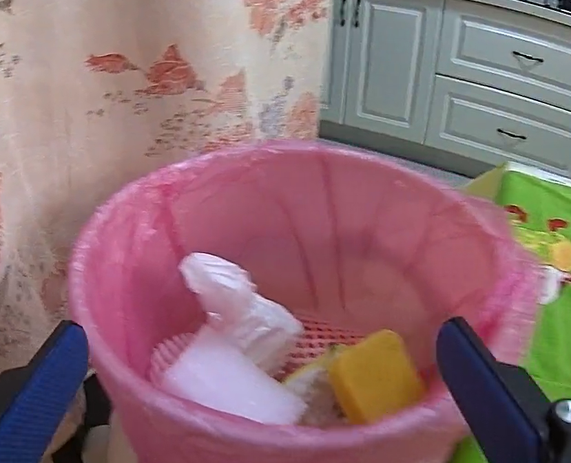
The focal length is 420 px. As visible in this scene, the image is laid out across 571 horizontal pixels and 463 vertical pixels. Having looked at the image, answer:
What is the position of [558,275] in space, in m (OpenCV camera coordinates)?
(0.232, 0.041, 0.307)

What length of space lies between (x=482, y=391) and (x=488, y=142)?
5.725ft

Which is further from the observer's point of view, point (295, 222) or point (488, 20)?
point (488, 20)

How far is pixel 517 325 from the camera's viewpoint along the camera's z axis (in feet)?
0.551

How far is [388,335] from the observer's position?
0.261 meters

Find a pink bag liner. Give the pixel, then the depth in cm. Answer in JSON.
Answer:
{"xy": [251, 448], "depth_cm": 12.5}

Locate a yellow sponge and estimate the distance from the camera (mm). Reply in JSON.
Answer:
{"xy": [376, 375], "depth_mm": 247}

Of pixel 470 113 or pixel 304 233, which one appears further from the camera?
pixel 470 113

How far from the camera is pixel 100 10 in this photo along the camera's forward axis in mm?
258

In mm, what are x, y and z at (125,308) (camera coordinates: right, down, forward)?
(-101, 50, 255)

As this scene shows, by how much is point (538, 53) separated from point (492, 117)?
33.8cm

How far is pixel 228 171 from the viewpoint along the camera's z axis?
30.2cm

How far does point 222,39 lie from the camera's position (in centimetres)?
32.9

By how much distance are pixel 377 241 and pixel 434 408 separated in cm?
19.9

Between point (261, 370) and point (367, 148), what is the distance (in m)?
1.747

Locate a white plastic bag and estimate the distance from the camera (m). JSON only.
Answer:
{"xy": [236, 311], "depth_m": 0.273}

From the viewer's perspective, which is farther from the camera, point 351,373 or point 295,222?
point 295,222

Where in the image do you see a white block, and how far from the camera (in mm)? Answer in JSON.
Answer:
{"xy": [215, 383], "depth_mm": 245}

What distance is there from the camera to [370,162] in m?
0.300

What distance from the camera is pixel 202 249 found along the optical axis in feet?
1.063

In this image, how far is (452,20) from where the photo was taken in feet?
4.623
